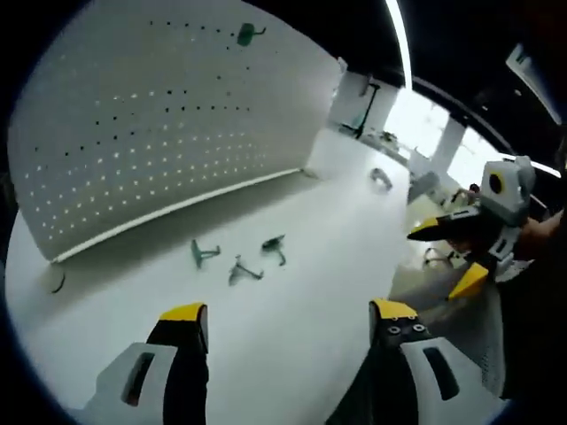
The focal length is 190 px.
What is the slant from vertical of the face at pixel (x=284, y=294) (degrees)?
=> 90
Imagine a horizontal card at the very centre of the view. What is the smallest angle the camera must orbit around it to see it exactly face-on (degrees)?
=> 55
